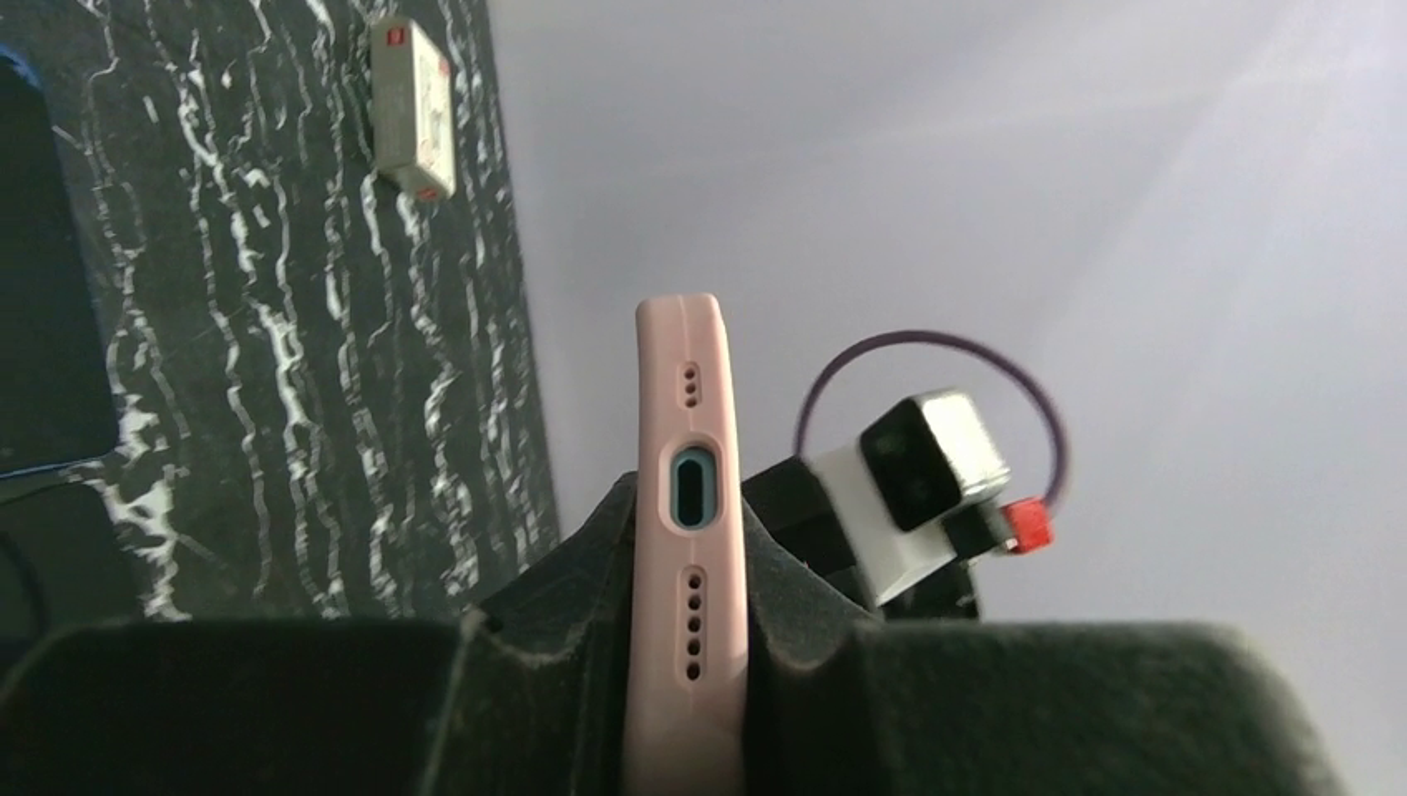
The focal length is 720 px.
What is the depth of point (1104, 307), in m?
0.717
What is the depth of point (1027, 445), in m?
0.738
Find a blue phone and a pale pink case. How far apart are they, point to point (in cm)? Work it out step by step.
Blue phone: pixel (55, 393), depth ~ 24.4 cm
Pale pink case: pixel (686, 700), depth ~ 7.3 cm
Offset across the image ~ 22.1 cm
Depth offset = 24.4 - 7.3 = 17.1 cm
Straight-line distance = sqrt(offset across the image**2 + depth offset**2) = sqrt(22.1**2 + 17.1**2) = 27.9 cm
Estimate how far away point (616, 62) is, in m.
0.777
